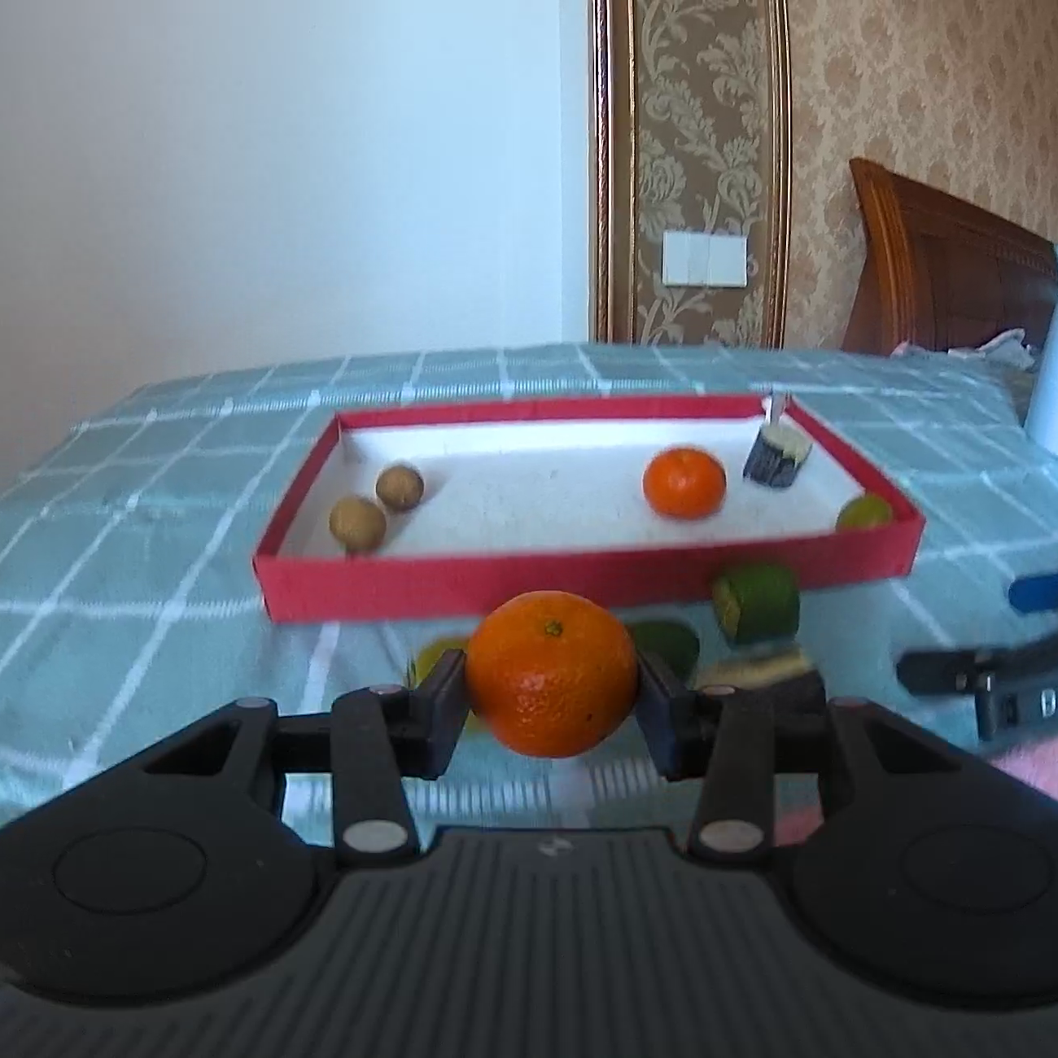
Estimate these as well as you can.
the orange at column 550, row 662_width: 4.0 cm
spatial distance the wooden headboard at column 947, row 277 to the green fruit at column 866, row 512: 126.7 cm
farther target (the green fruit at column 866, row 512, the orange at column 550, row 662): the green fruit
